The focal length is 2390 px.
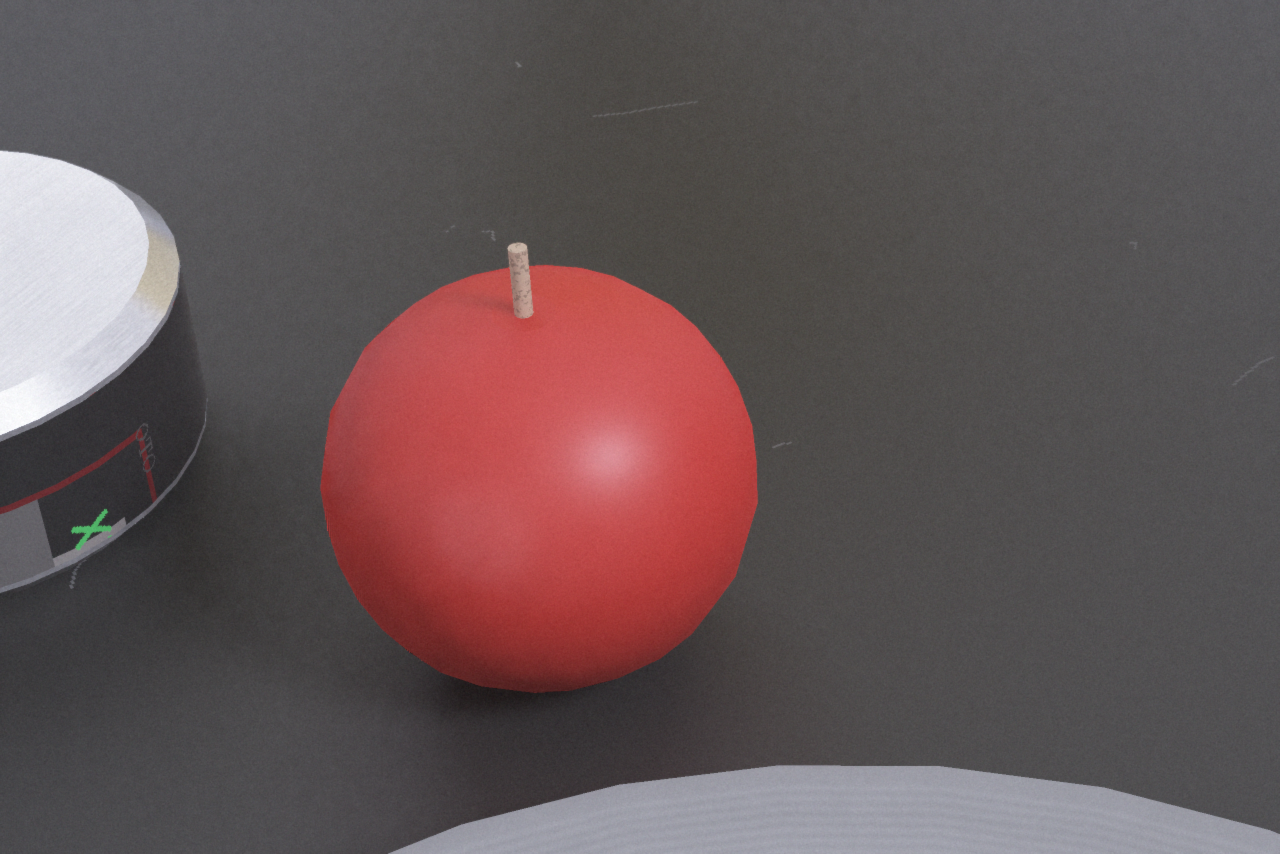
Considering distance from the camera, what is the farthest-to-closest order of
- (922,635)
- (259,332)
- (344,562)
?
(259,332), (922,635), (344,562)

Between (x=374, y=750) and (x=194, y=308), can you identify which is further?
(x=194, y=308)

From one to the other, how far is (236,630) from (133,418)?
0.118 ft

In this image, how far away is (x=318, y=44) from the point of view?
49.4cm

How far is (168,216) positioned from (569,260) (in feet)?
0.26

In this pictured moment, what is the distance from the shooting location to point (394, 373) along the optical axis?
0.31m

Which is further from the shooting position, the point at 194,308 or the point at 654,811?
the point at 194,308

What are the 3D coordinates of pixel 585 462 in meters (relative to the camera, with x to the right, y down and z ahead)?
(-0.007, 0.004, 0.301)

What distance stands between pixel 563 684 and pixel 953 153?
0.17 meters

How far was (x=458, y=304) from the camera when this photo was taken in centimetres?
31.7

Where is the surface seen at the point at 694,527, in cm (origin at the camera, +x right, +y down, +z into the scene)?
(0.7, 1.3, 30.9)

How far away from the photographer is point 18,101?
0.48m

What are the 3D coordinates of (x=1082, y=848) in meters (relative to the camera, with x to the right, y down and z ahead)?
(0.052, 0.050, 0.282)

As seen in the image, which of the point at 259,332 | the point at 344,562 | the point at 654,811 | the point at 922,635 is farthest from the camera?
the point at 259,332

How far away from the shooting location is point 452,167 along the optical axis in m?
0.45

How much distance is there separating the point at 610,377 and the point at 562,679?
42 millimetres

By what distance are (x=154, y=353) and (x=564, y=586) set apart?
9.0 centimetres

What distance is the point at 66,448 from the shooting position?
0.35 meters

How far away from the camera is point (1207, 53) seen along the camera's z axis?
0.47 metres

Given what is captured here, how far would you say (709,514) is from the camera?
0.31 meters

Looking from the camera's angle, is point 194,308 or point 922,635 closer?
point 922,635

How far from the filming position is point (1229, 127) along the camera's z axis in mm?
448

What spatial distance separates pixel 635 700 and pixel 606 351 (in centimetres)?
5.4
